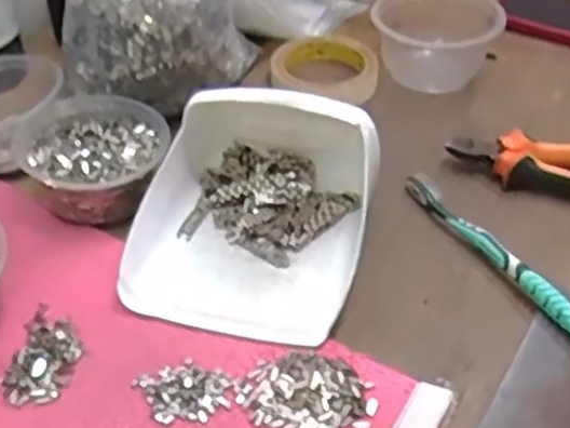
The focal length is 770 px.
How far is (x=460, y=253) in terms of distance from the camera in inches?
22.14

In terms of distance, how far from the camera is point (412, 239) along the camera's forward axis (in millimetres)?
568

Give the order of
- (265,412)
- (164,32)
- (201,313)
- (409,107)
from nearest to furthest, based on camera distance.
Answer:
(265,412) < (201,313) < (164,32) < (409,107)

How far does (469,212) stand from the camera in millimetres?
585

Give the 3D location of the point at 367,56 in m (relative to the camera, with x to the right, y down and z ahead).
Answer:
(0.076, -0.145, 0.719)

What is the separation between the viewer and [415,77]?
725 mm

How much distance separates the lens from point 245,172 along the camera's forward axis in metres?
0.594

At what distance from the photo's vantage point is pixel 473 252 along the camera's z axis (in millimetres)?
560

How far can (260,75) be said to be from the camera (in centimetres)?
76.1

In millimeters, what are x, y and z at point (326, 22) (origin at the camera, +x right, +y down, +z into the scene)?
(42, -196, 792)

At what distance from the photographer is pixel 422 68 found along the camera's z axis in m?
0.729

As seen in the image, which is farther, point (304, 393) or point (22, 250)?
point (22, 250)

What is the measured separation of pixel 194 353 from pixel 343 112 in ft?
0.636

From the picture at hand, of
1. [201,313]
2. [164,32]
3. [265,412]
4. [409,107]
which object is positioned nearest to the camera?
[265,412]

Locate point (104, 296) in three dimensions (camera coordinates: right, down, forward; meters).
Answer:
(-0.122, 0.056, 0.515)

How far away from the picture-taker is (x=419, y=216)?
0.589m

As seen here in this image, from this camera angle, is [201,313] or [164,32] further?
[164,32]

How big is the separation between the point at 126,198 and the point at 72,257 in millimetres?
58

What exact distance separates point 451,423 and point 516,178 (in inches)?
9.00

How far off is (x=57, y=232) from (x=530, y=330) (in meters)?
0.337

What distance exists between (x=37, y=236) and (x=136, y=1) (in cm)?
18.9

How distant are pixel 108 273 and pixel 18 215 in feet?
0.318

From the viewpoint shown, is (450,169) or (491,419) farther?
(450,169)
